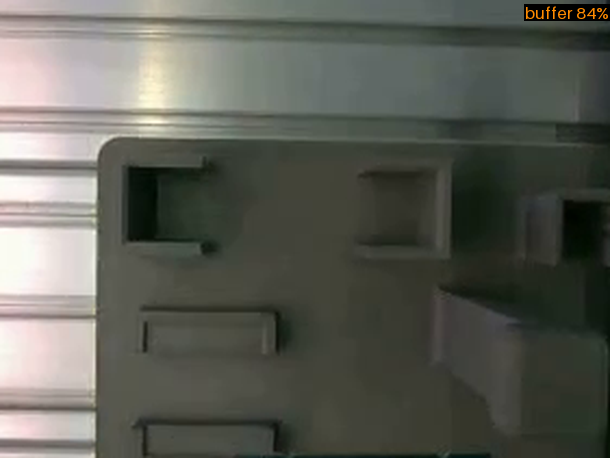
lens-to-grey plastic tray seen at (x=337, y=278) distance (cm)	36.0
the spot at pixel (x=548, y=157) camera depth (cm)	36.0
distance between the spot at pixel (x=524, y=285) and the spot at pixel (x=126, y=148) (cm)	17.5
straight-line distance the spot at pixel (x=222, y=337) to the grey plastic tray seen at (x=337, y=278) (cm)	5.4
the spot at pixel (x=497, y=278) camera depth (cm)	36.1
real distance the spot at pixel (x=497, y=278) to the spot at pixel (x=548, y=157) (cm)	5.5
